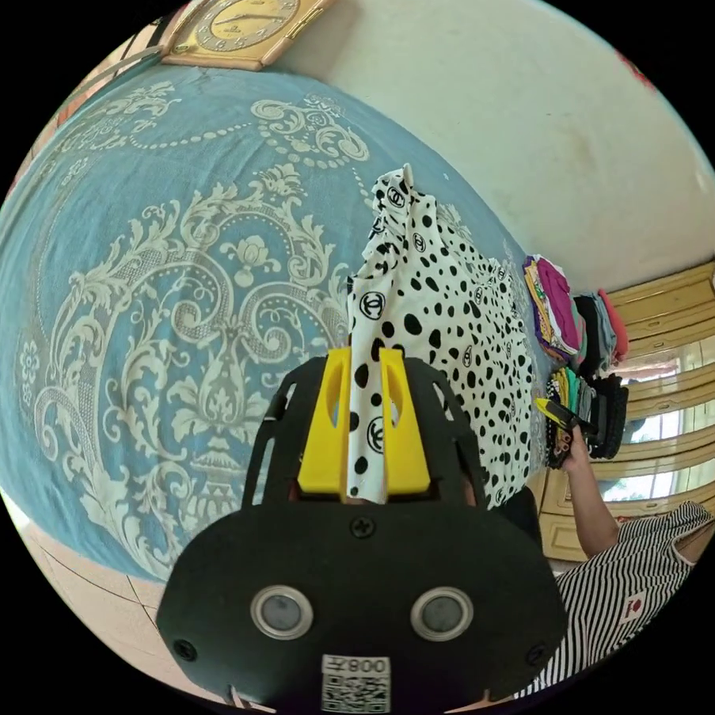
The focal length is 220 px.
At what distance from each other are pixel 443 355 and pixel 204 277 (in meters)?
0.480

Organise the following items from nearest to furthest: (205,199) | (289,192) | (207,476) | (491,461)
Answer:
(207,476)
(205,199)
(289,192)
(491,461)

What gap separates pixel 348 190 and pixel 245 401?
486 millimetres

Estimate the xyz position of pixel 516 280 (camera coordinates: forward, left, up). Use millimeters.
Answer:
(997, -873, 425)

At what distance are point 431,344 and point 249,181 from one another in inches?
19.45

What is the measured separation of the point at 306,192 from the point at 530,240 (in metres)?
1.674

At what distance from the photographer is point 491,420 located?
0.567m

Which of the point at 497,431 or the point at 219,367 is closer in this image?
the point at 219,367

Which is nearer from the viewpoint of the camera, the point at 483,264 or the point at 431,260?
the point at 431,260

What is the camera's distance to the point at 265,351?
0.292m

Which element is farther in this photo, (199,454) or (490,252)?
(490,252)

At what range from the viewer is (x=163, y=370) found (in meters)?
0.213

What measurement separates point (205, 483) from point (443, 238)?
2.619 ft

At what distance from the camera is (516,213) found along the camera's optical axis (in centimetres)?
102.4

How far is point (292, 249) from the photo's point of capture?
13.35 inches

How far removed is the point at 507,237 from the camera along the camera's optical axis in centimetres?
110.8

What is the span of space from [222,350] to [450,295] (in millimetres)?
539

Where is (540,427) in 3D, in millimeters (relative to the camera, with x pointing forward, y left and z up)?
(872, -934, -359)

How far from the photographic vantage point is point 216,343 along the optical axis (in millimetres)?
256

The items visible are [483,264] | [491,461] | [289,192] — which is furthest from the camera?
[483,264]

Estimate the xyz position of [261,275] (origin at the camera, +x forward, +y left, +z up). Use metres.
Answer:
(0.305, 0.144, 0.122)

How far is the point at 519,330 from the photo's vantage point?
2.544 feet

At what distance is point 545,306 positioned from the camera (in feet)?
3.254
